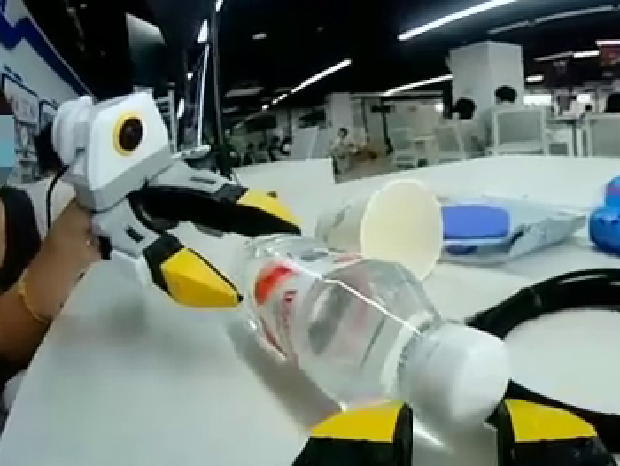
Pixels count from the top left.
Q: Which is at less depth: the point at column 466, row 263 or the point at column 371, row 270?
A: point at column 371, row 270
Q: From the camera's point of view, is the point at column 328, row 112 more than 980 cm away?
A: No
Q: From the camera's point of view, which is nearer: the point at column 544, row 452 or the point at column 330, row 103?
A: point at column 544, row 452
Q: Please give distance of the point at column 328, row 112 from the point at column 126, row 201. I need it in centimetres.
A: 523.6
Q: need distance the point at column 317, row 346 to the point at column 544, row 452
I need it in centimetres.
A: 9.4
Q: the depth at the point at column 317, row 346? I need it in centimetres.
A: 14.6
Q: the depth at the point at column 126, row 201? I need it in centimetres.
A: 25.3
